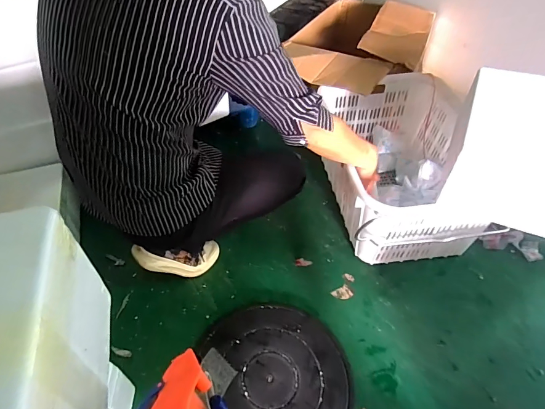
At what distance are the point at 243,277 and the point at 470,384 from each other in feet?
2.026

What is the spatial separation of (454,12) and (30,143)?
173.8cm

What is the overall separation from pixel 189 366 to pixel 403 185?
1059mm

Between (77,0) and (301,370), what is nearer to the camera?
(77,0)

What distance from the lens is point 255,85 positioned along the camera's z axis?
65.6 centimetres

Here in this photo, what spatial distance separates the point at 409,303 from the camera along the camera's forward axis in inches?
39.95

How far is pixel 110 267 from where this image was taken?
1.049m

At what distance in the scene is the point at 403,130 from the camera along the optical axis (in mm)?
1359

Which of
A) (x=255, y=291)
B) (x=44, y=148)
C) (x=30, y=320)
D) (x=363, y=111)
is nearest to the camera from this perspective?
(x=30, y=320)

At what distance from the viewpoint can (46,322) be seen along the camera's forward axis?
257 mm

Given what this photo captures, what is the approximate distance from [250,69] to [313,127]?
207mm

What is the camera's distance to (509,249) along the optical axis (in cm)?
112.1

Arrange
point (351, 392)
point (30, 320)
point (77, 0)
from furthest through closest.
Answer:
point (351, 392)
point (77, 0)
point (30, 320)

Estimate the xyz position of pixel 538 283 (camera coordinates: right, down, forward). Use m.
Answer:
(0.742, 0.220, 1.054)

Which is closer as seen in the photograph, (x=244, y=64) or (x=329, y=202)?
(x=244, y=64)

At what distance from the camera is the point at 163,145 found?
26.85 inches

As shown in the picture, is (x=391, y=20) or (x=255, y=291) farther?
(x=391, y=20)

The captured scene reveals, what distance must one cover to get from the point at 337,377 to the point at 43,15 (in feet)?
3.184

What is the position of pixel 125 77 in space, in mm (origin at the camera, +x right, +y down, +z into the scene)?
(-249, -214, 583)

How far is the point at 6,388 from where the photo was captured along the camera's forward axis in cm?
21.7

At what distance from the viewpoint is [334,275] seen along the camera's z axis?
1.059 meters

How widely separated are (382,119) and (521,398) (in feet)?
2.989

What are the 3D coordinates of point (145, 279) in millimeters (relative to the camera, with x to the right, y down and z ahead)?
(-386, 226, 1048)
